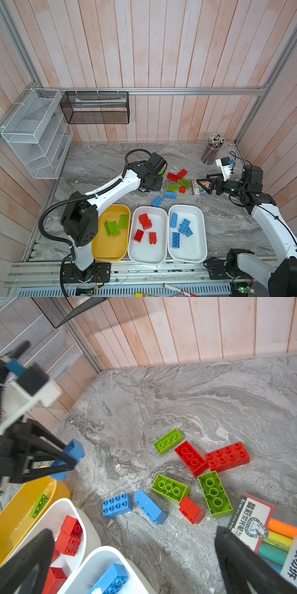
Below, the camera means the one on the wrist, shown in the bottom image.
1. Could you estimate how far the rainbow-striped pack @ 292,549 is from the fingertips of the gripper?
8.9in
